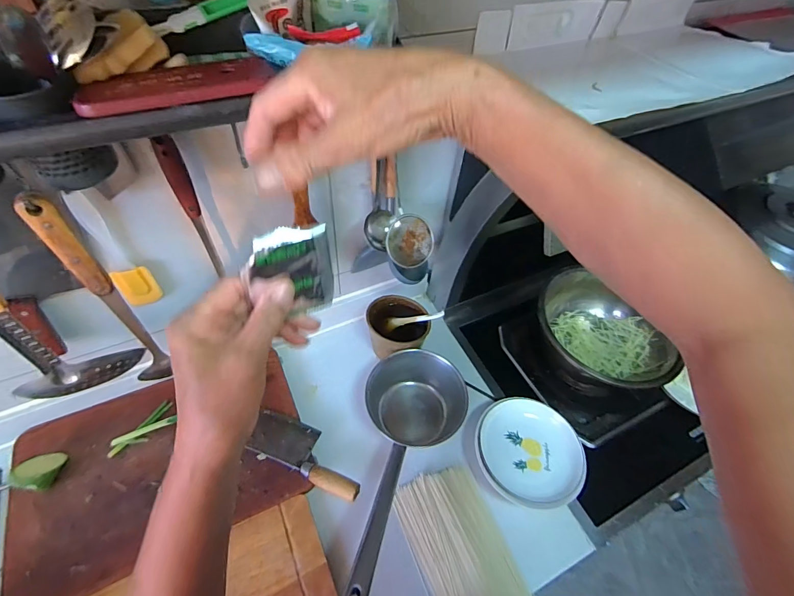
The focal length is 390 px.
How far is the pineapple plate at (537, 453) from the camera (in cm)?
69.4
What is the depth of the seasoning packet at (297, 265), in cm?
29.4
